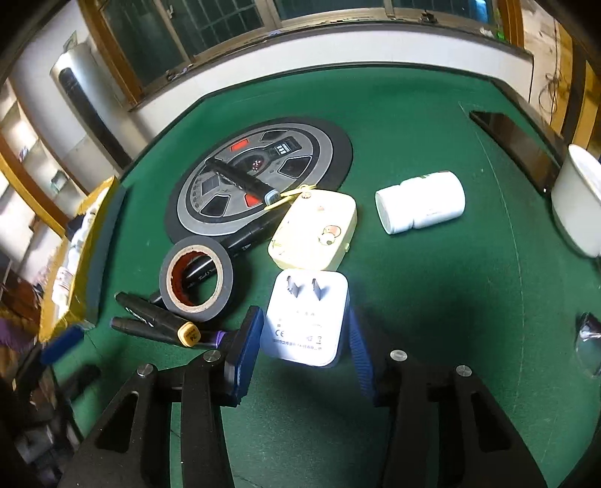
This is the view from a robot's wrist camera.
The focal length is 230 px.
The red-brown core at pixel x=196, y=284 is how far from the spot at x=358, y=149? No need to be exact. 19 cm.
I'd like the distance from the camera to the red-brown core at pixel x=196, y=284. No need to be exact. 17 cm.
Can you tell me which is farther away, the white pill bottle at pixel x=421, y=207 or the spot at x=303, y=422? The white pill bottle at pixel x=421, y=207.
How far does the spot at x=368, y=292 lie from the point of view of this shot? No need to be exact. 13 cm.
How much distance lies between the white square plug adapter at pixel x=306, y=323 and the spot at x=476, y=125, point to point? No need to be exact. 30 cm.
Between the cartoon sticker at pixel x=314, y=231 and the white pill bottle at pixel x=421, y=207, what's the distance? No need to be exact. 7 cm.
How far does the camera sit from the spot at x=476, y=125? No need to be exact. 19 cm.
